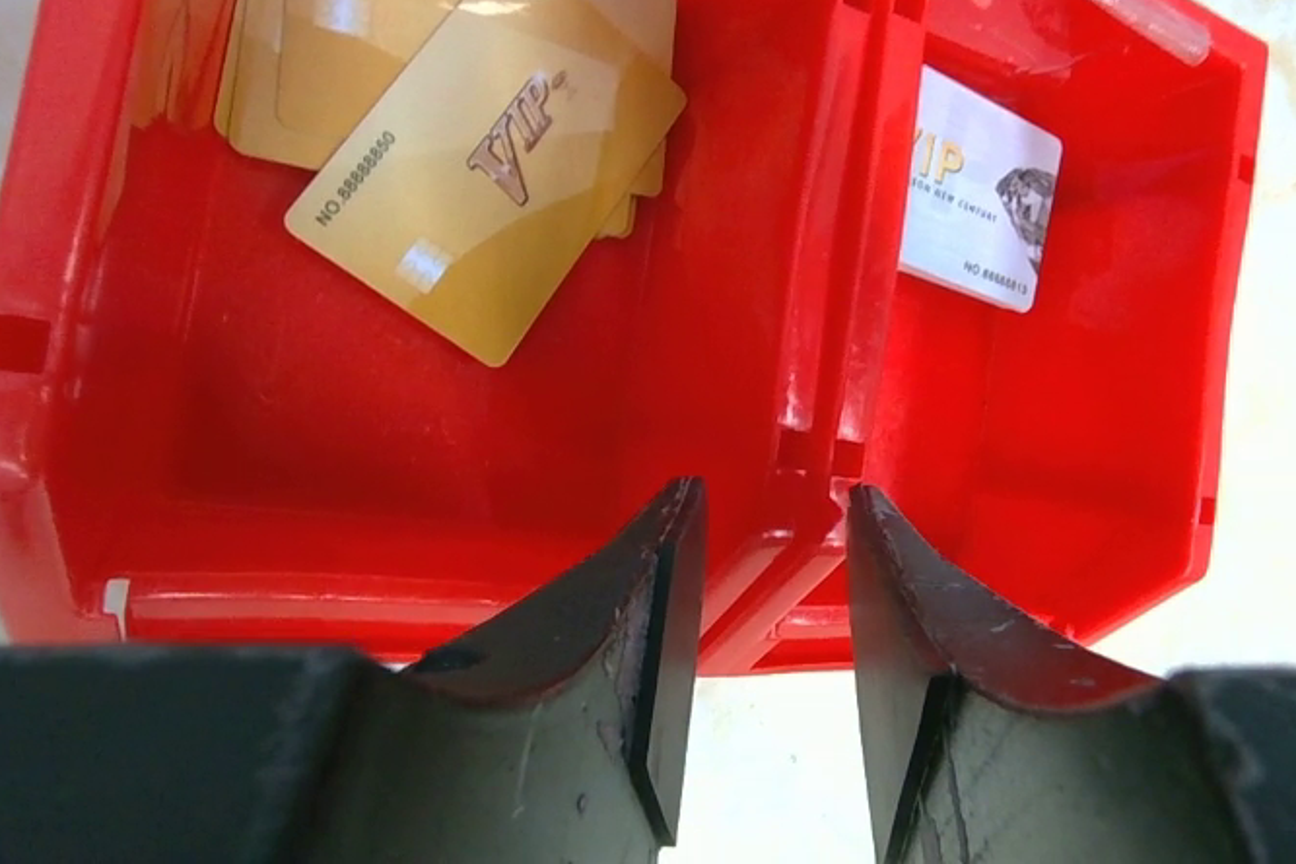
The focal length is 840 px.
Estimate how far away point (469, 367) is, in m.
0.20
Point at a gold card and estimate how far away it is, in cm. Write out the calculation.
Pixel: (473, 183)
Endpoints: (389, 297), (601, 14)
Apparent size = √((601 − 389)² + (297 − 14)²) = 354 px
True size ≈ 8.4 cm
Depth = focal length × true size / apparent size = 840 × 8.4 / 354 = 19.9 cm
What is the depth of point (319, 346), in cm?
18.4
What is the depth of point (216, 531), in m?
0.16
